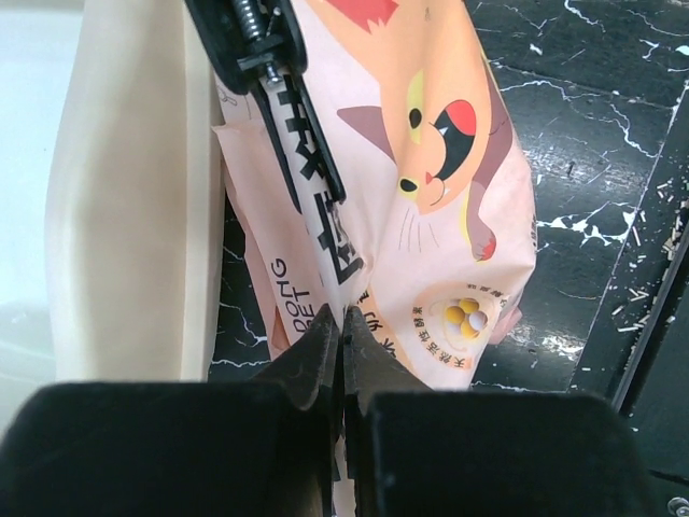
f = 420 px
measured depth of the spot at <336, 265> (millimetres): 133
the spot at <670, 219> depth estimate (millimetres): 267
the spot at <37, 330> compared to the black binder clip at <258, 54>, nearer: black binder clip at <258, 54>
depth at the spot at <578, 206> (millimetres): 266
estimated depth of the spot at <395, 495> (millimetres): 31
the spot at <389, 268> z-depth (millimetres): 164
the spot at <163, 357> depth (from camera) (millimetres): 205
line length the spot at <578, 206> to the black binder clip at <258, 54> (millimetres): 232
